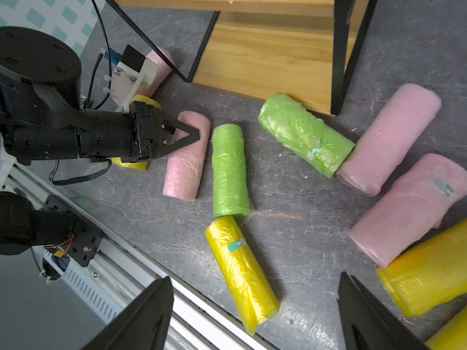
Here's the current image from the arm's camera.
* **the pale pink roll seen at (422, 195) length:** 0.133 m
* **gripper opening for the yellow roll seen at (257, 304):** 0.048 m
* **depth of the pale pink roll seen at (422, 195):** 0.223 m
* **the green roll seen at (296, 128) longest visible dimension:** 0.138 m
